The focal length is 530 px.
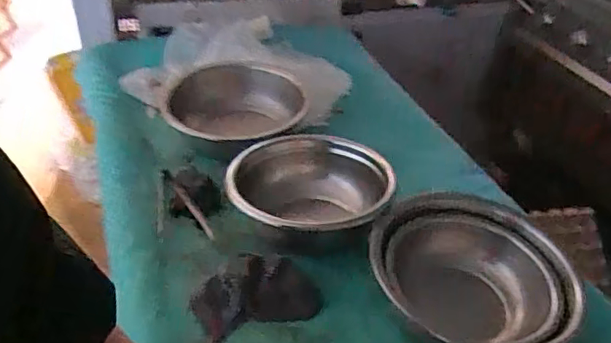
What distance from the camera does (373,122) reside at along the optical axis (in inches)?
66.84

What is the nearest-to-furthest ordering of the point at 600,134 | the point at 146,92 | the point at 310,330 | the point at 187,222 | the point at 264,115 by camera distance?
the point at 310,330
the point at 187,222
the point at 264,115
the point at 146,92
the point at 600,134

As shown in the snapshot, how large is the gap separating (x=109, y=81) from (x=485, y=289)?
1235mm

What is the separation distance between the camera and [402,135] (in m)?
1.662

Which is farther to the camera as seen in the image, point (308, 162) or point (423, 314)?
point (308, 162)

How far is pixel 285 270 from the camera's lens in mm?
932

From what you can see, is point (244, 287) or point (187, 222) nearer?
point (244, 287)

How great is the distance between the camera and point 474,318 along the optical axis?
36.91 inches

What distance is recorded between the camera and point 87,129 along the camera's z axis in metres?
2.389

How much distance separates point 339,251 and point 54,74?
1.853m

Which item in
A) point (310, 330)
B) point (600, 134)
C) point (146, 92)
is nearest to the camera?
point (310, 330)

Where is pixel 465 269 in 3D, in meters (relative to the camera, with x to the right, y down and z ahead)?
(0.298, 0.182, 0.986)

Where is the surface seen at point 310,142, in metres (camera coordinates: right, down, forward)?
(0.010, -0.064, 1.169)

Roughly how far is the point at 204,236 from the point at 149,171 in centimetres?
28.8

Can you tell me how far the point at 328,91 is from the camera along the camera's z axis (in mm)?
1570

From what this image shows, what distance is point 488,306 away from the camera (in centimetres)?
93.7

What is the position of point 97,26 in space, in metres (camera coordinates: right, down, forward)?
(-0.621, -0.432, 1.602)

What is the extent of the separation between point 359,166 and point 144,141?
60.2 centimetres

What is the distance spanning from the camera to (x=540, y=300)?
0.894m

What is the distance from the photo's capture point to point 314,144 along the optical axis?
1172 millimetres

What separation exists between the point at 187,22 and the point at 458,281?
1.355 metres

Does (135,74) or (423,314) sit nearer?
(423,314)

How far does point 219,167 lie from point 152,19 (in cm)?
101.1
